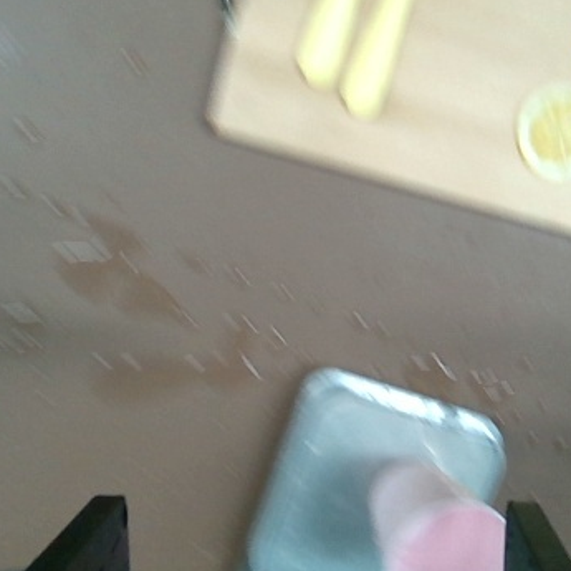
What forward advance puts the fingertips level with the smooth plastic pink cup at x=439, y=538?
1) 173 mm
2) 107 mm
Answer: 1
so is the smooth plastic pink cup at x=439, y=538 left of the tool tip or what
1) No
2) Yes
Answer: 1
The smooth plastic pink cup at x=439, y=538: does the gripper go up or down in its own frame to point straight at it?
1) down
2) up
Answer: 1
